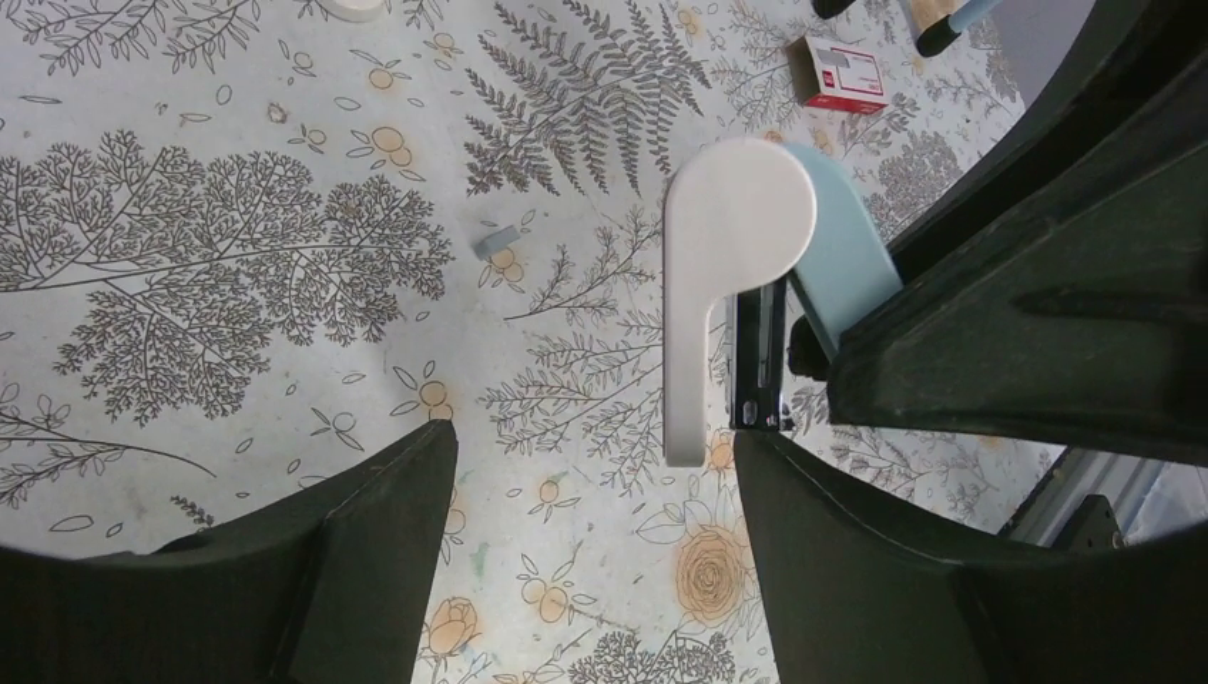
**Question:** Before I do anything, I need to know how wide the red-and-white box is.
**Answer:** approximately 1.6 inches

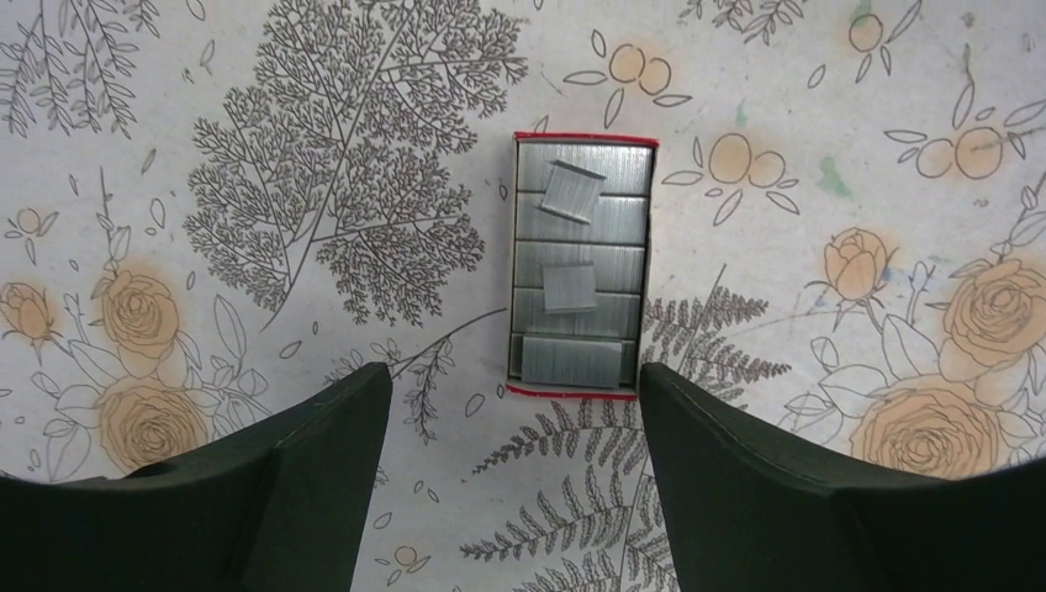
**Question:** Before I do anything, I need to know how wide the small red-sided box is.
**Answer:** approximately 1.5 inches

